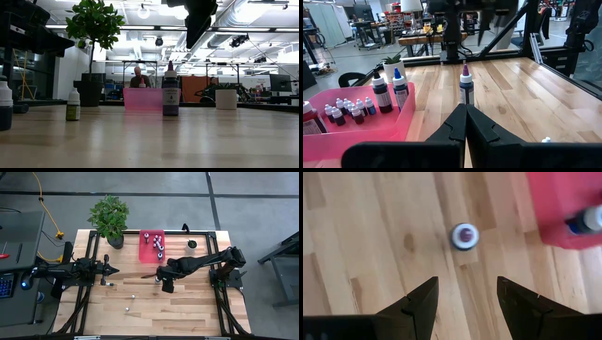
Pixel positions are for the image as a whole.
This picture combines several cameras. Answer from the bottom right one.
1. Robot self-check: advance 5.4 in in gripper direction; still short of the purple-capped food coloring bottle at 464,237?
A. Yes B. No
B
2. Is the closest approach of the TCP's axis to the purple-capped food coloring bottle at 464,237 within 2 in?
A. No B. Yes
B
